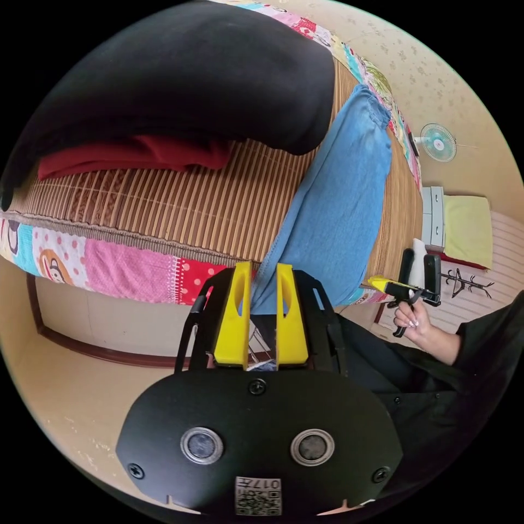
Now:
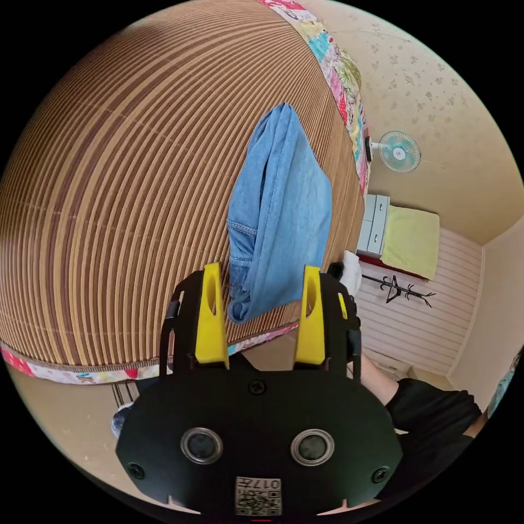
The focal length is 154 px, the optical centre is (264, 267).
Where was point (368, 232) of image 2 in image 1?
[430, 225]
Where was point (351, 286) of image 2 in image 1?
[415, 276]
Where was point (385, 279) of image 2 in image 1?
[449, 273]
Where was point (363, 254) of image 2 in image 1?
[428, 248]
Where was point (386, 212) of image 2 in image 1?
[442, 202]
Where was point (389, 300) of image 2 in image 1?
[454, 295]
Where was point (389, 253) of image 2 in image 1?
[451, 245]
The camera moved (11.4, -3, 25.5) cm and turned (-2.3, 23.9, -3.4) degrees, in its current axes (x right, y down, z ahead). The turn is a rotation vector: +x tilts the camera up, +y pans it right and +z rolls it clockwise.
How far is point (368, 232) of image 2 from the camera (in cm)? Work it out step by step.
Same point in image 1: (430, 225)
Lens distortion: too large to triangulate
Depth ≈ 185.4 cm
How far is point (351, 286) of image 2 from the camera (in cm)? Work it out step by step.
Same point in image 1: (415, 276)
Lens distortion: too large to triangulate
Depth ≈ 67.1 cm
